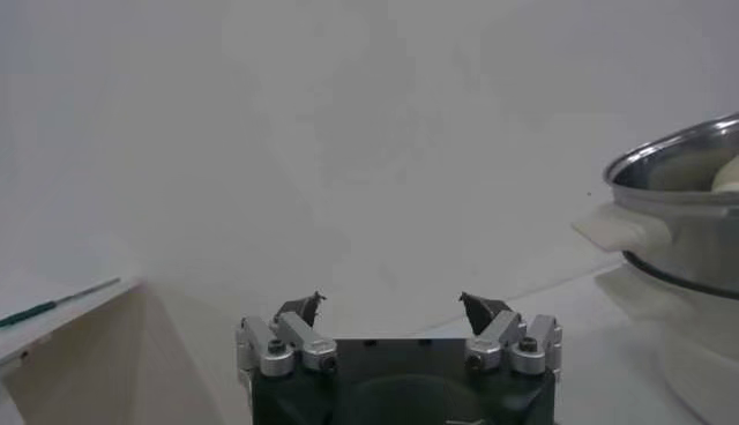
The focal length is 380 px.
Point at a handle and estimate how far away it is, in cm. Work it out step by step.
Position in the image: (619, 229)
Edges: (581, 218), (666, 245)
Apparent size = √((666 - 581)² + (245 - 218)²) = 89 px
True size ≈ 7.2 cm
Distance from the camera = focal length × true size / apparent size = 380 × 7.2 / 89 = 30.7 cm
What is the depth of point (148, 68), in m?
0.572
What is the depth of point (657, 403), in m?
0.369
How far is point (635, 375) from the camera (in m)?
0.410
